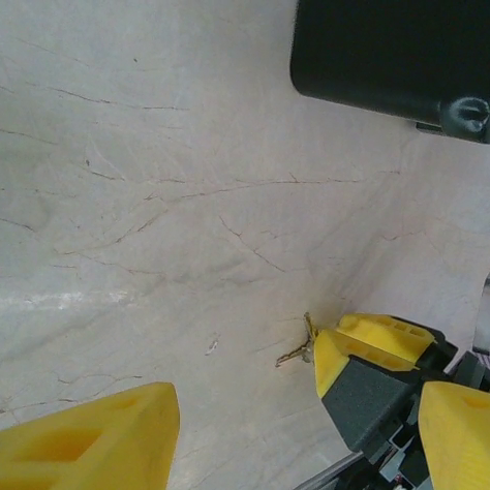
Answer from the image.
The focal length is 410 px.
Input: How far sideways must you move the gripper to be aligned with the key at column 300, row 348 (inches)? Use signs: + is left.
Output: -0.1
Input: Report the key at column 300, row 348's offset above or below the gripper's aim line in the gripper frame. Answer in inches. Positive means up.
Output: -4.0
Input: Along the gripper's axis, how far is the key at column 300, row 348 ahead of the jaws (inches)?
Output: 5.6
